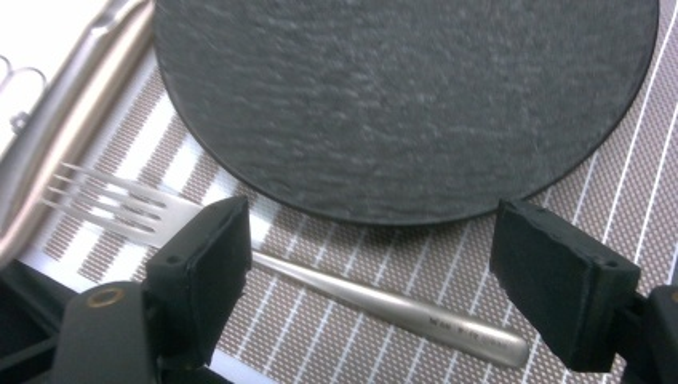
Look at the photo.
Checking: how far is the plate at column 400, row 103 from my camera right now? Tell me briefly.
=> Looks like 145 mm.
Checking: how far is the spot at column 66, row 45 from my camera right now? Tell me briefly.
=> Looks like 175 mm.
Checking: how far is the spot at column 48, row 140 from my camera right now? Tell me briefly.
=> Looks like 159 mm.
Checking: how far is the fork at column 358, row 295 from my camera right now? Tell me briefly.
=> Looks like 137 mm.
